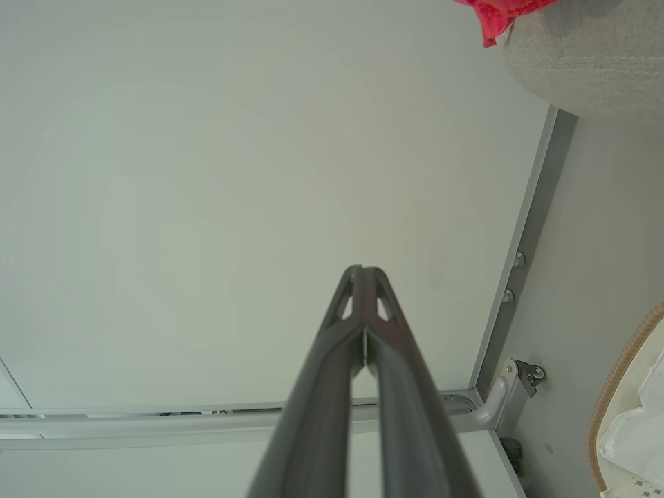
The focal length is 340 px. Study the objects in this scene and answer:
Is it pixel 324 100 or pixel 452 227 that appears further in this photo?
pixel 452 227

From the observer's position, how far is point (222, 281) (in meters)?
0.734

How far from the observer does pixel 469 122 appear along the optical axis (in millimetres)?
599

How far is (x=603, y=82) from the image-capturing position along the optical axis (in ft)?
0.661

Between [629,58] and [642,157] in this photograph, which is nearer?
[629,58]

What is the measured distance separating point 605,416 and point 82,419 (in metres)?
1.068

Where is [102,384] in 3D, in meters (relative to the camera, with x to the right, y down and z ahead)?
(-0.564, 0.333, 0.851)

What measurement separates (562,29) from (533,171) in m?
0.500

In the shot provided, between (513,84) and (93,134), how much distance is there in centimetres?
73.1

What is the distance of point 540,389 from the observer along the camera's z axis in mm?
728

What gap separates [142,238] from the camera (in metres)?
0.681

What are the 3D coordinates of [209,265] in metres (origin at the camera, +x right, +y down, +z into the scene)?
(-0.251, 0.034, 0.715)

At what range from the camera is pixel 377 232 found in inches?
27.53

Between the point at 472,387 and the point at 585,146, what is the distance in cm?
67.4

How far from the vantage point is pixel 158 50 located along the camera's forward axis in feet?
1.760

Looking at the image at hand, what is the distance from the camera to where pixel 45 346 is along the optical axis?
0.785 m

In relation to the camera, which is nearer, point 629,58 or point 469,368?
point 629,58
